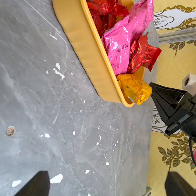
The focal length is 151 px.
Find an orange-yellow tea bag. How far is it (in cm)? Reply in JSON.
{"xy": [135, 89], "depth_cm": 26.5}
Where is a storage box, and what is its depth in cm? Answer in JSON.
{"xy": [75, 22], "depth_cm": 20.1}
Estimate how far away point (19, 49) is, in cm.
17.7
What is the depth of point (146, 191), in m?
0.648
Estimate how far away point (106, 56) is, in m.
0.216
